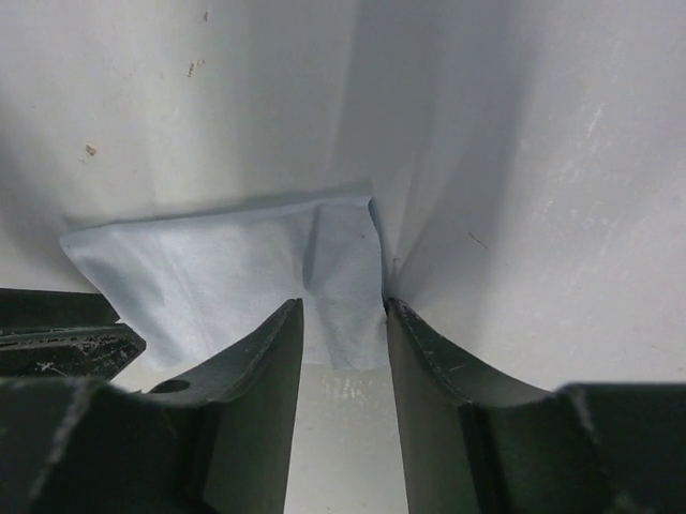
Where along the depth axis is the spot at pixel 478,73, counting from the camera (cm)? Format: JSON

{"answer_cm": 10.7}

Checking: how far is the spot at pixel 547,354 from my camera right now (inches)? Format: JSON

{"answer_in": 5.6}

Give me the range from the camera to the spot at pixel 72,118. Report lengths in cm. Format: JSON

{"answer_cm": 14.9}

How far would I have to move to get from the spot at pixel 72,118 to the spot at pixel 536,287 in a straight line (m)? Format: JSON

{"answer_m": 0.171}

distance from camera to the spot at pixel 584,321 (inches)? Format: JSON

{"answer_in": 5.2}

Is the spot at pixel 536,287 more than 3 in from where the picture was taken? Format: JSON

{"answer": true}

